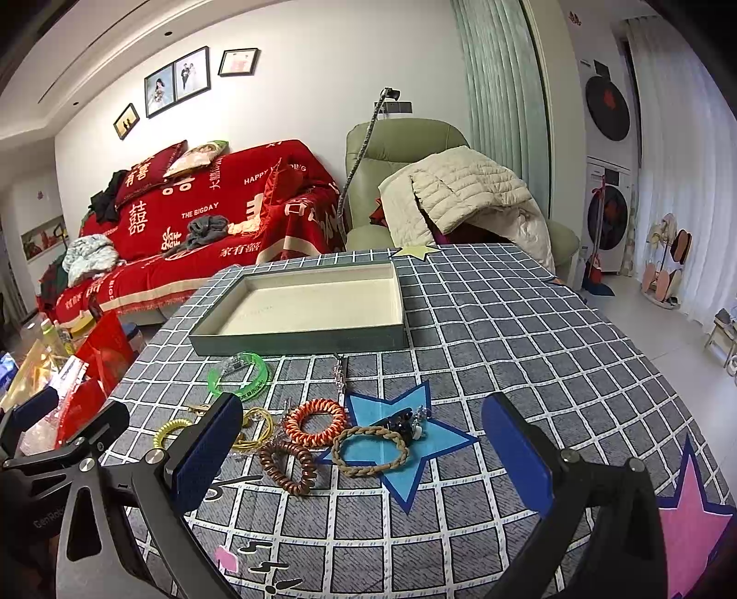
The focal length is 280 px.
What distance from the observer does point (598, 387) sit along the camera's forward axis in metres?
0.223

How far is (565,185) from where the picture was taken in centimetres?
107.5

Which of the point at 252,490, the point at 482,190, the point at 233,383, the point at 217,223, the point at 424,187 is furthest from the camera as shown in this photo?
the point at 217,223

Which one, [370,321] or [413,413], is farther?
[370,321]

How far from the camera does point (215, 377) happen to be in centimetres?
30.6

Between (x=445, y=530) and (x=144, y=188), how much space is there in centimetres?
239.0

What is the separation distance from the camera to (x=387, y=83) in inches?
57.67

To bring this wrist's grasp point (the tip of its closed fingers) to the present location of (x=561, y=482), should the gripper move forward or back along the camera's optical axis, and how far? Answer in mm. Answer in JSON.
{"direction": "back", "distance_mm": 78}

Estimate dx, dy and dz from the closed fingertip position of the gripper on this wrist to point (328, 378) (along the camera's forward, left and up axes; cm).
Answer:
(17.2, 3.6, -3.2)

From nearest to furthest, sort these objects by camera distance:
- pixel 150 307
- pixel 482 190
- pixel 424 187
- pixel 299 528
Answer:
pixel 299 528 → pixel 482 190 → pixel 424 187 → pixel 150 307

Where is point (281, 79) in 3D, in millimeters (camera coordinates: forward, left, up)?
(1440, 565, 1672)

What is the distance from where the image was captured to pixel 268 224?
107.4 cm

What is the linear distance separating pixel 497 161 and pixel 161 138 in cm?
251.2

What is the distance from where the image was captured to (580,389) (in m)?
0.229

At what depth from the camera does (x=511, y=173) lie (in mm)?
833

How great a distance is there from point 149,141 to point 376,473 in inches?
108.47

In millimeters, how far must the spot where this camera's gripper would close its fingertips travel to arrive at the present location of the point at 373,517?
114

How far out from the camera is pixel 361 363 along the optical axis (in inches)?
12.50

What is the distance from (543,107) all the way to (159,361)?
5.593 ft

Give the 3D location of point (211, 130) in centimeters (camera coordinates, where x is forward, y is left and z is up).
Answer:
(158.5, 112.8, 139.1)

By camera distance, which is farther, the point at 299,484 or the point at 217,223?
the point at 217,223

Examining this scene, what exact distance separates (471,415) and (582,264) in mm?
1853

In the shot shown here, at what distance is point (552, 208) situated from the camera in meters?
1.141

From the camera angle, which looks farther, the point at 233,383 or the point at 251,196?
the point at 251,196

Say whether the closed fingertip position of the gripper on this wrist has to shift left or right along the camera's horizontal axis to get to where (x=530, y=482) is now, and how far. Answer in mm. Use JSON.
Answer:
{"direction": "right", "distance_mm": 48}

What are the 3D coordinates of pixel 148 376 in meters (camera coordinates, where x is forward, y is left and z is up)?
(0.320, 0.309, -0.090)

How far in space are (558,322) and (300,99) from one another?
204.2cm
